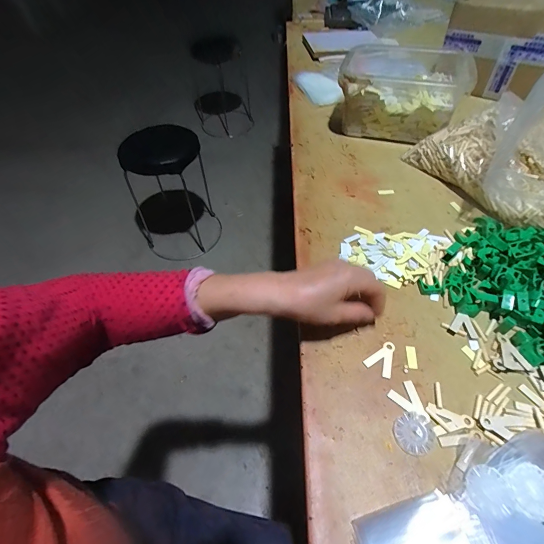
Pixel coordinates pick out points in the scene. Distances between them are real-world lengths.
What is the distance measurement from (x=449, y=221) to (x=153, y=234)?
129.4 cm

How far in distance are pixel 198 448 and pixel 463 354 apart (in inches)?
33.87

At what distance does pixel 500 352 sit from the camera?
1.233 ft

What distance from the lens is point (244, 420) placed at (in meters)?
1.013

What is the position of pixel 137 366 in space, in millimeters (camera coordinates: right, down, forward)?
(-436, 308, 1048)

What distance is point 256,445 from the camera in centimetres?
96.5

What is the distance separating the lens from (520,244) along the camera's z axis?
1.438 ft

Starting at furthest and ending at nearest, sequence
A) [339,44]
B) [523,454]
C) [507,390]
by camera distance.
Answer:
[339,44] → [507,390] → [523,454]

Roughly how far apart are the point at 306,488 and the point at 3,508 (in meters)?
0.229

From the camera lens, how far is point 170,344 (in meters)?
1.091

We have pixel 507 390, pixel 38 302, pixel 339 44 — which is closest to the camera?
pixel 38 302

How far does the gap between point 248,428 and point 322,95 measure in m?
0.957

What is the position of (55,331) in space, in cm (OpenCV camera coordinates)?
(-17.5, 4.8, 25.9)

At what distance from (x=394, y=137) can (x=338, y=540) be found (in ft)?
2.150

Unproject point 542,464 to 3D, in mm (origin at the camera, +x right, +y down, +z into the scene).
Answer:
(256, 182, 304)

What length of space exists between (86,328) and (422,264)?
1.378 feet

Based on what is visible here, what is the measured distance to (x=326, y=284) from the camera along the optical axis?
1.120ft

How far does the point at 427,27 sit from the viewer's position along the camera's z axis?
110.6cm

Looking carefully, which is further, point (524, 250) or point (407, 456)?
point (524, 250)

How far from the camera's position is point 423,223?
0.516m

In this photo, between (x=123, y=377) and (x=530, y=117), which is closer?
(x=530, y=117)

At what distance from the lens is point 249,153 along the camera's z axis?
6.063ft

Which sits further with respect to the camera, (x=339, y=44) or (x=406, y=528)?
(x=339, y=44)
